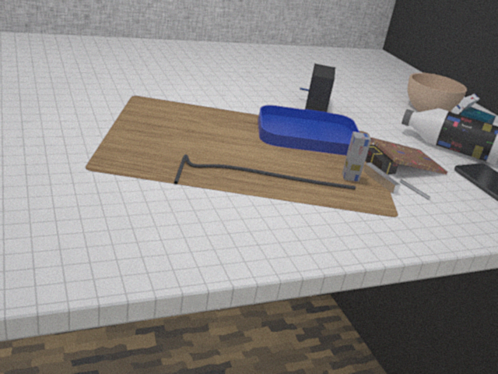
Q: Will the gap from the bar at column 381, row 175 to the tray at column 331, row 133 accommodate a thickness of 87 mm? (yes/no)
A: no
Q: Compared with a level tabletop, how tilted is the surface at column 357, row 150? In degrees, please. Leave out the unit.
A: 90
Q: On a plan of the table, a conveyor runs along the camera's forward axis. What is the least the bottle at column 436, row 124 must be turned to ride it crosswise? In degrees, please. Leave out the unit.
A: 28
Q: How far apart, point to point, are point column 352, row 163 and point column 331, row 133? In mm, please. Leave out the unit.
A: 169
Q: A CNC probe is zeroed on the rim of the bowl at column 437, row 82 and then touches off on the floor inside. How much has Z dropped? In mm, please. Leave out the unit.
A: 61
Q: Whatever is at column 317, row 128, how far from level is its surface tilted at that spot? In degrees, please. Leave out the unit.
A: 0
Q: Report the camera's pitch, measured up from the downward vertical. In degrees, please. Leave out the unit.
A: 61
